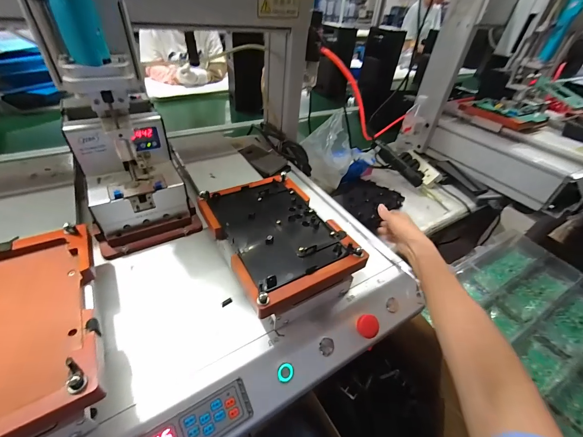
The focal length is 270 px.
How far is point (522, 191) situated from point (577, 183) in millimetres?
115

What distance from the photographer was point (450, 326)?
0.36 meters

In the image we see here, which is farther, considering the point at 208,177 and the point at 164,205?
the point at 208,177

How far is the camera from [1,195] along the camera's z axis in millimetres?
442

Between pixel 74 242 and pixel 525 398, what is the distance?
514 millimetres

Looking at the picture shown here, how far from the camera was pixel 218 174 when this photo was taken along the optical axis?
51.9 cm

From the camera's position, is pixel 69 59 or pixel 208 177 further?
pixel 208 177

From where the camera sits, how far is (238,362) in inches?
11.81

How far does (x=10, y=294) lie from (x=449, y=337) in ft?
1.70

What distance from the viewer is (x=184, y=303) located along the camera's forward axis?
1.139 feet

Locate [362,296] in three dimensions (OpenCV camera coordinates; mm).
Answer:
(99, 109, 376)

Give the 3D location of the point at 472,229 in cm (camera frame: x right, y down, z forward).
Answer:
(58.8, 3.7, 87.4)

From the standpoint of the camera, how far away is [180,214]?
431mm

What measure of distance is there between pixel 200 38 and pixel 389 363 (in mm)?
1789

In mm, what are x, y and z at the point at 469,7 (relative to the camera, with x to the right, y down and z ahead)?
(480, -571, 726)

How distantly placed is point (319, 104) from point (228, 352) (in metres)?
1.35

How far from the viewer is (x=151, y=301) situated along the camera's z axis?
34.6cm

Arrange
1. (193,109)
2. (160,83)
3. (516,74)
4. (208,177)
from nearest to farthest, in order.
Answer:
1. (208,177)
2. (516,74)
3. (160,83)
4. (193,109)

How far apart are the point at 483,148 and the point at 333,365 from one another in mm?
868

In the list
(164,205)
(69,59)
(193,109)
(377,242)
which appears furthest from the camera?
(193,109)

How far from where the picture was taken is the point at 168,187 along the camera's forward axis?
397mm

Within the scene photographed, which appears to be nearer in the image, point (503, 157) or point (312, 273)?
point (312, 273)

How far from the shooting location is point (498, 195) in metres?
0.80
